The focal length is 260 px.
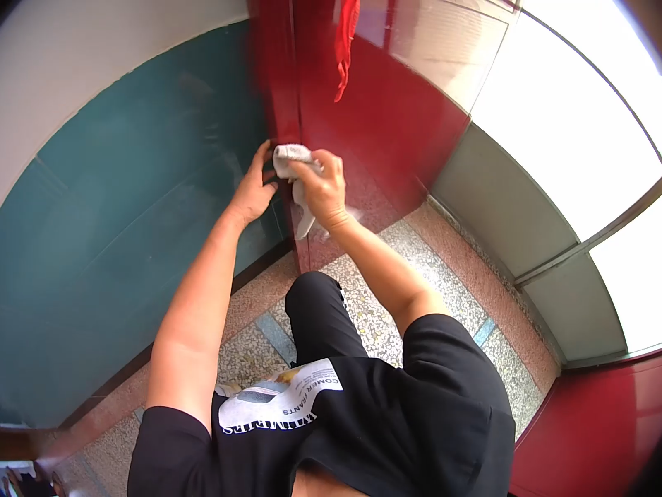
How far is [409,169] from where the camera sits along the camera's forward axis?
1059 mm

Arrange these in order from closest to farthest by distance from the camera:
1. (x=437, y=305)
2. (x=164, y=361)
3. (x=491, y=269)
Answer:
(x=164, y=361) < (x=437, y=305) < (x=491, y=269)

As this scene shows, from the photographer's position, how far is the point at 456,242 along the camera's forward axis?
1072 mm

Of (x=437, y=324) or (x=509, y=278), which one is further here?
(x=509, y=278)

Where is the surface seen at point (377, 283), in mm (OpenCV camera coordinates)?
(73, 54, 390)

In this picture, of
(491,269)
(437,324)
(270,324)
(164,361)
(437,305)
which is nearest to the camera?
(164,361)

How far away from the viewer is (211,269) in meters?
0.30

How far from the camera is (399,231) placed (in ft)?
3.58

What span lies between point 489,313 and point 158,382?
1175mm

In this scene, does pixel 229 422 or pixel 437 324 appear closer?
pixel 229 422

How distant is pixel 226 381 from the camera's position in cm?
81.8

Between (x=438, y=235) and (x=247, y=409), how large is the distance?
3.458ft

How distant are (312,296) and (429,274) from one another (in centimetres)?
65.9

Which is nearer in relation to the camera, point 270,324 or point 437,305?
point 437,305

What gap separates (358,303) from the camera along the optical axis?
960mm

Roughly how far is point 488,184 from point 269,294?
38.42 inches

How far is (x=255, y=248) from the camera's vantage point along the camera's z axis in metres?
1.01

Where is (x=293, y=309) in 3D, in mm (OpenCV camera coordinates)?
(-83, 136, 554)

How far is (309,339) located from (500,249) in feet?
3.12

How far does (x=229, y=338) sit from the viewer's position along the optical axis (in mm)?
884

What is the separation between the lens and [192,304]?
0.26m

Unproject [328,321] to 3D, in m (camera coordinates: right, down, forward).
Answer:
(-0.004, 0.150, 0.508)

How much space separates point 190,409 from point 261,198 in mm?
301
